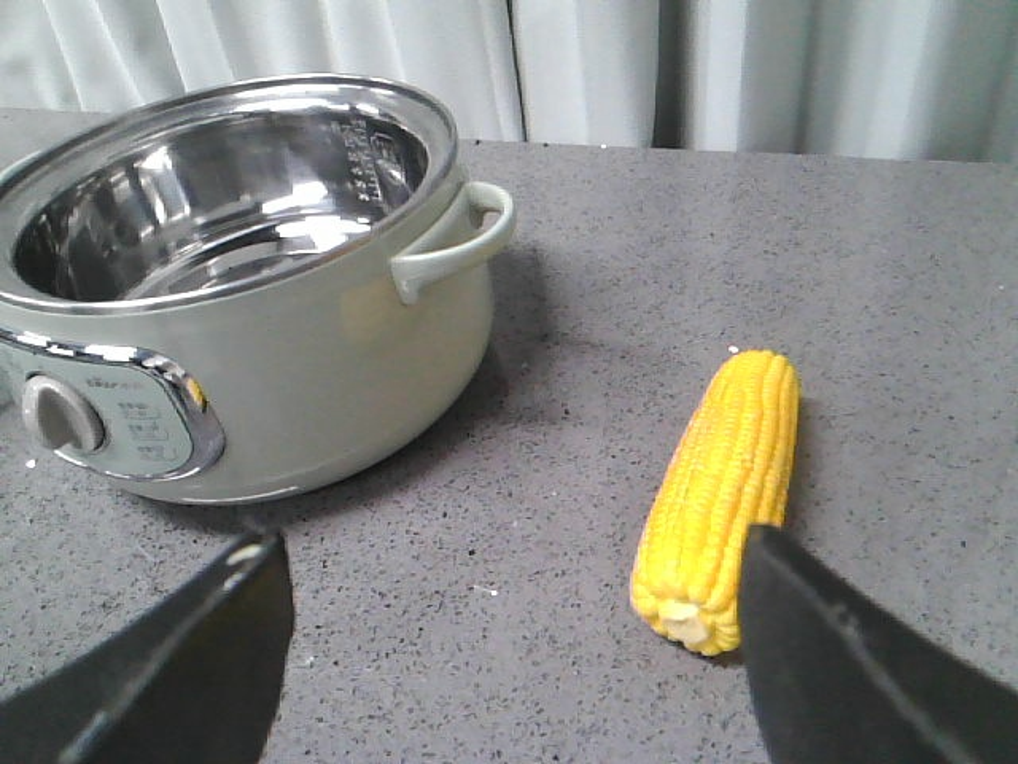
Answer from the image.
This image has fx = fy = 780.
Question: Suppose someone pokes the pot @ column 188, row 309 so it slides left in the picture; does it go toward the centre or away from the centre of the frame?
[A] toward the centre
[B] away from the centre
Answer: [B]

Question: Is a left pan the correct fix for the corn being off-centre?
[A] yes
[B] no
Answer: [B]

Question: Which direction of camera yaw, right or left, would bring the corn closer to the middle of the image?
[A] right
[B] left
Answer: [A]

